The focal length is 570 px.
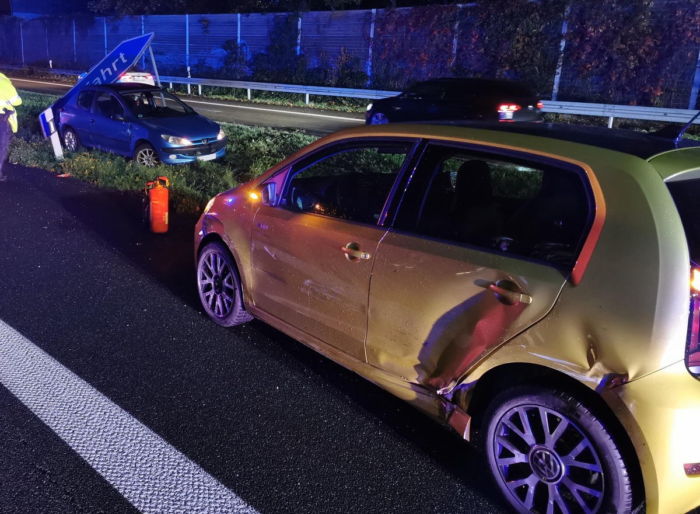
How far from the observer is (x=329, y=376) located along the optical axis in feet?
12.7

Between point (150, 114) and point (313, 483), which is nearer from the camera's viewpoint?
point (313, 483)

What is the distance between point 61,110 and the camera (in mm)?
11469

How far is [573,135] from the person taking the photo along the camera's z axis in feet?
9.30

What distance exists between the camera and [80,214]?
7.47 metres

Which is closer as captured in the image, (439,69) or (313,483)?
(313,483)

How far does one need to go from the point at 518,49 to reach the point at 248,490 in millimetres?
21767

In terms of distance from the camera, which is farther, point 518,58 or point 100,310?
point 518,58

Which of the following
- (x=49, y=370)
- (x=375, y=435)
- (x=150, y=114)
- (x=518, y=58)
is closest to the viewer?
(x=375, y=435)

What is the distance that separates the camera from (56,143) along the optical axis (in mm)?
10578

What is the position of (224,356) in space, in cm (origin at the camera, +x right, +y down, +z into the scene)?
(-90, 71, 409)

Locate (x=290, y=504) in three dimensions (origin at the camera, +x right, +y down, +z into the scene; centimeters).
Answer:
(-28, 118, 270)

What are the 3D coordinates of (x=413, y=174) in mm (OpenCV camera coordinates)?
(343, -444, 3072)

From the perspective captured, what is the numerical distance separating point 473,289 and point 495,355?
1.04 ft

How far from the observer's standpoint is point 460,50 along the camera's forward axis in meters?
23.3

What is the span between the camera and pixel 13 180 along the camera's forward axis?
9.22 meters

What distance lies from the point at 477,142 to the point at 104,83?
35.9 feet

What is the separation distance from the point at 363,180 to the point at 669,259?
2138mm

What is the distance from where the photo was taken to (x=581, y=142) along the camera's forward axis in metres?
2.66

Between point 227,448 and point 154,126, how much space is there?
8008mm

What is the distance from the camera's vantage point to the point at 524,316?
2.47 metres

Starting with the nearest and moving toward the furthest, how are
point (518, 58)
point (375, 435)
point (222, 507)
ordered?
point (222, 507) → point (375, 435) → point (518, 58)

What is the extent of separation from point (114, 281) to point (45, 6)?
2515 inches
